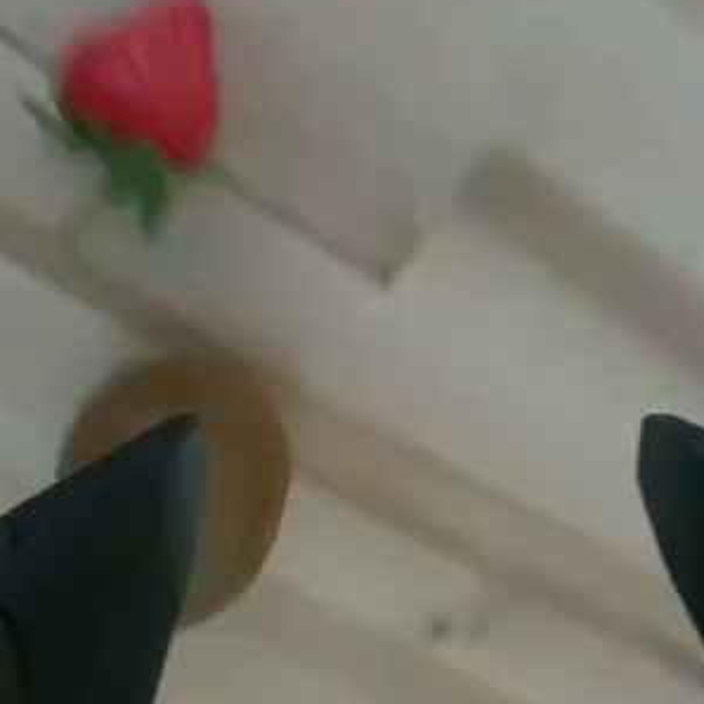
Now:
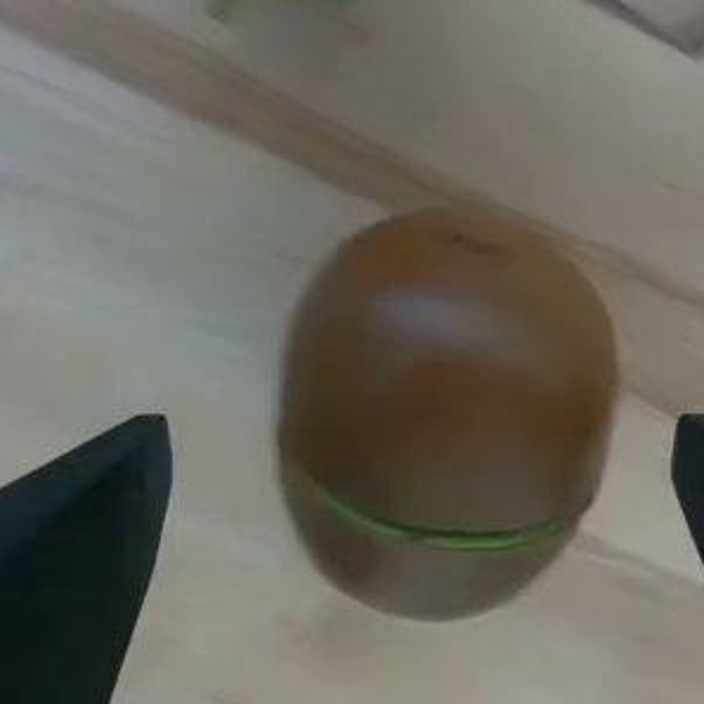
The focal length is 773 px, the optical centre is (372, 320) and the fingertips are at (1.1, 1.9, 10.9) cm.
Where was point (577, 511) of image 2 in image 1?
[260, 558]
